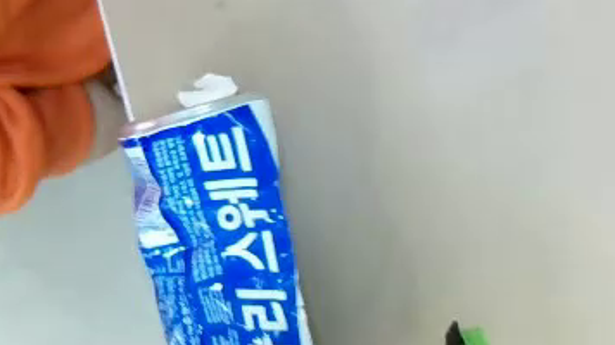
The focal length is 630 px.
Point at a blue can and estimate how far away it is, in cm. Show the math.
Pixel: (228, 290)
Edge pixels: (155, 292), (297, 261)
Span in the image = sqrt((297 - 155)^2 + (292 - 261)^2) = 145 px
Real span ≈ 4.9 cm
Depth = focal length * real span / span in the image = 630 * 4.9 / 145 = 21.3 cm
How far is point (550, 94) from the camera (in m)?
0.205
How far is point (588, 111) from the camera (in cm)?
20.3
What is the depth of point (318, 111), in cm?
22.4
